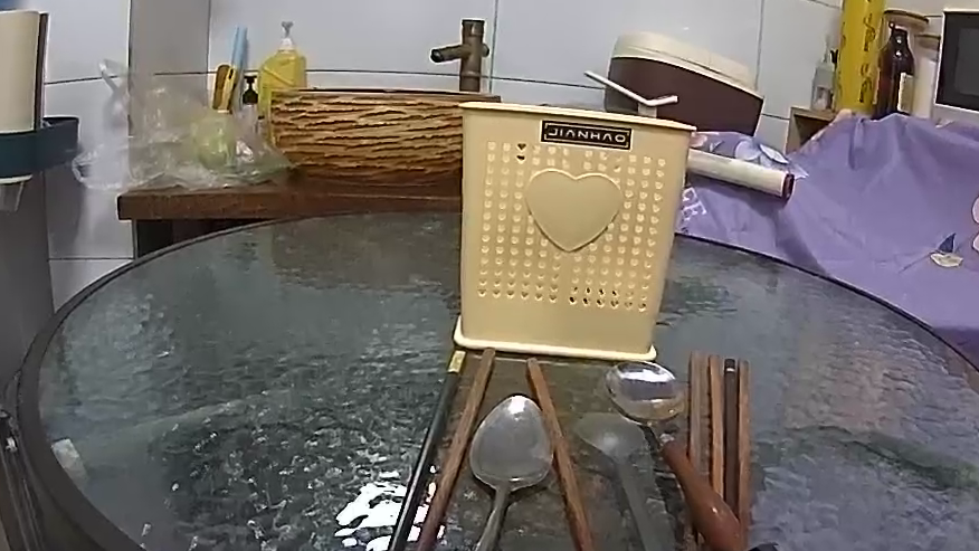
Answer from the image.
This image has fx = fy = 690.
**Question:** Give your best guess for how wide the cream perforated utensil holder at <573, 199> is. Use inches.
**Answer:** 5.1 in.

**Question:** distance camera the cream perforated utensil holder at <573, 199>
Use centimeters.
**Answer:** 40.0 cm.

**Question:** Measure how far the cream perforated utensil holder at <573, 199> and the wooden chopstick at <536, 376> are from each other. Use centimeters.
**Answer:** 10.8 cm.

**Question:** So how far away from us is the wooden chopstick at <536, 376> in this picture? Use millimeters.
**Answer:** 400 mm.

